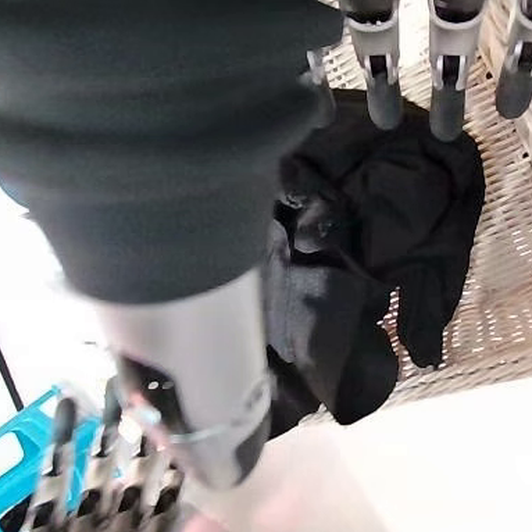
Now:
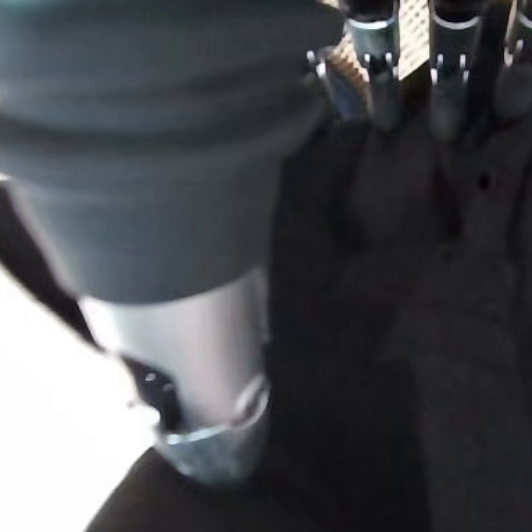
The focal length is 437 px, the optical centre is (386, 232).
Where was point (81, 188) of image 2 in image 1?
on the gripper
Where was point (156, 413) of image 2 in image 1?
on the gripper
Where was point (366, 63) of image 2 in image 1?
on the gripper
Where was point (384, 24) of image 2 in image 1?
on the gripper
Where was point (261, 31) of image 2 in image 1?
on the gripper
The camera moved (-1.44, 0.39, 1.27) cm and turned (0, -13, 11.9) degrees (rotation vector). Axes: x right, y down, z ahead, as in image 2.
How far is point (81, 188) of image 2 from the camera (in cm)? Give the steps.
Match in image 1: it moves with the camera, so can't triangulate
Estimated depth: about 4.8 cm
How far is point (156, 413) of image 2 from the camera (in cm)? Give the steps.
Match in image 1: it moves with the camera, so can't triangulate
Estimated depth: about 6.9 cm
